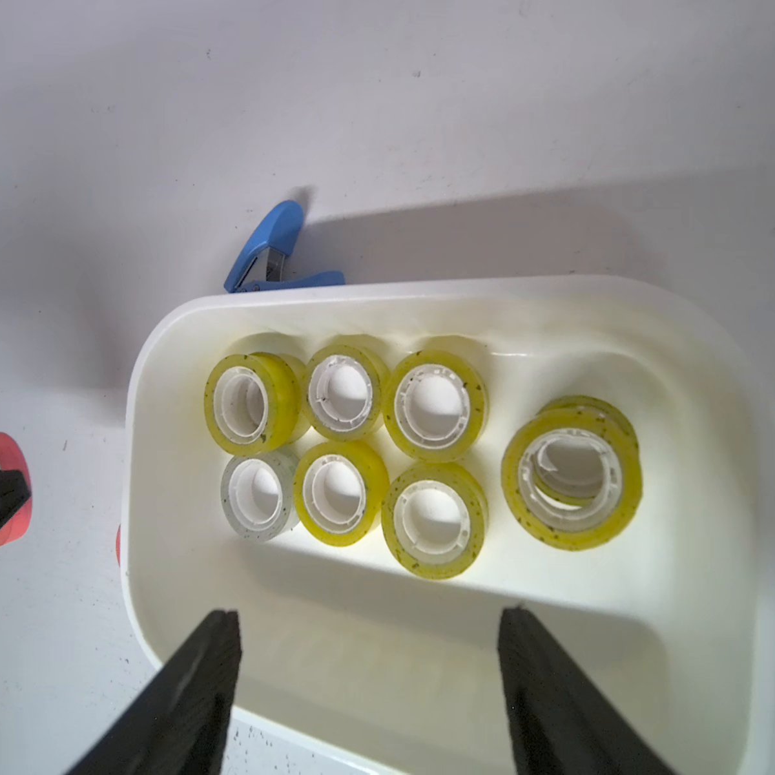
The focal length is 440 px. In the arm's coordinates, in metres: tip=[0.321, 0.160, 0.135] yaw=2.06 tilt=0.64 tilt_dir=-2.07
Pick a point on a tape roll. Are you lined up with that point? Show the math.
Tape roll: at (434, 512)
Going straight down, the gripper lands at: (460, 518)
Gap right in the picture ≈ -0.014 m
Gap up in the picture ≈ -0.001 m
Picture right, in the arm's axes = (cos(yaw), sin(yaw)) = (cos(2.06), sin(2.06)) = (-0.470, 0.883)
Picture up, in the arm's axes = (-sin(yaw), cos(yaw)) = (-0.883, -0.470)
Move = gap right · picture right + gap up · picture up = -0.014 · (-0.470, 0.883) + (-0.001) · (-0.883, -0.470) = (0.007, -0.012) m
Target = tip + move = (0.321, 0.160) + (0.007, -0.012) = (0.328, 0.148) m
Distance to move = √(0.007² + (-0.012)²) = 0.014 m
Lined up (within 0.02 m)? 0.014 < 0.02, so yes
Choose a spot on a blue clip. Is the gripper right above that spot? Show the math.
Blue clip: at (258, 267)
Going straight down, the gripper lands at: (460, 518)
Gap right in the picture ≈ -0.109 m
Gap up in the picture ≈ 0.119 m
Picture right, in the arm's axes = (cos(yaw), sin(yaw)) = (cos(2.06), sin(2.06)) = (-0.470, 0.883)
Picture up, in the arm's axes = (-sin(yaw), cos(yaw)) = (-0.883, -0.470)
Move = gap right · picture right + gap up · picture up = -0.109 · (-0.470, 0.883) + 0.119 · (-0.883, -0.470) = (-0.054, -0.152) m
Target = tip + move = (0.321, 0.160) + (-0.054, -0.152) = (0.267, 0.008) m
Distance to move = √((-0.054)² + (-0.152)²) = 0.161 m
Lined up (within 0.02 m)? 0.161 ≥ 0.02, so no
